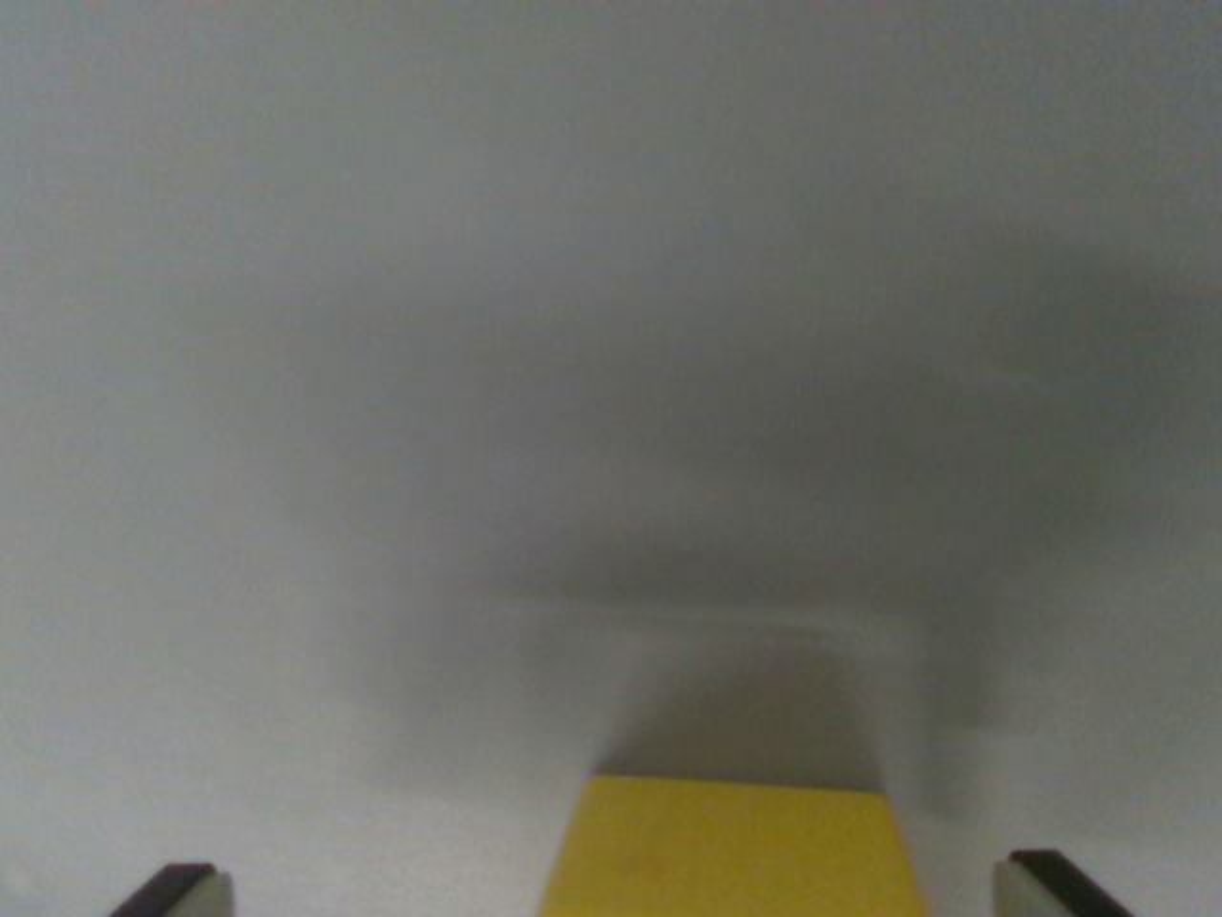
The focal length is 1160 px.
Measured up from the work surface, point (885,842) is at 0.016 metres.
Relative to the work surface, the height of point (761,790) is 0.000 metres.
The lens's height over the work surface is 0.163 metres.
